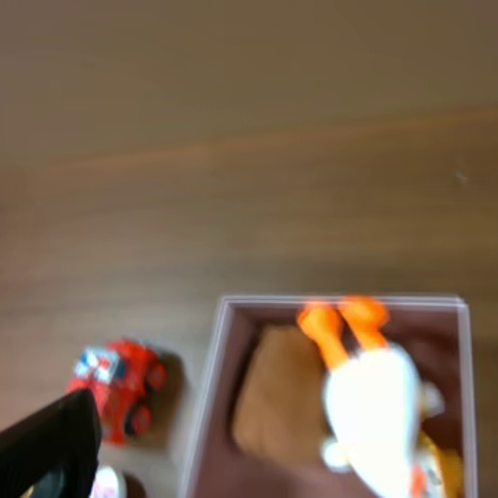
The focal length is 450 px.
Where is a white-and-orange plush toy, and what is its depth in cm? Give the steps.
Pixel: (379, 400)
Edge pixels: (326, 409), (435, 390)
Span in the image = √((435 - 326)² + (409 - 390)²) = 111 px
True span ≈ 8.3 cm
Distance = focal length · true span / span in the image = 450 · 8.3 / 111 = 33.6 cm
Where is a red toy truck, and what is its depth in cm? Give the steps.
Pixel: (118, 368)
Edge pixels: (74, 375), (150, 401)
Span in the image = √((150 - 74)² + (401 - 375)²) = 80 px
True span ≈ 7.3 cm
Distance = focal length · true span / span in the image = 450 · 7.3 / 80 = 41.1 cm
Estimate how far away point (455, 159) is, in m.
0.486
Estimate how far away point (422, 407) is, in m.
0.328
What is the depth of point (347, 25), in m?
0.444
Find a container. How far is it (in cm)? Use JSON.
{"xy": [429, 325], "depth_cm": 35.4}
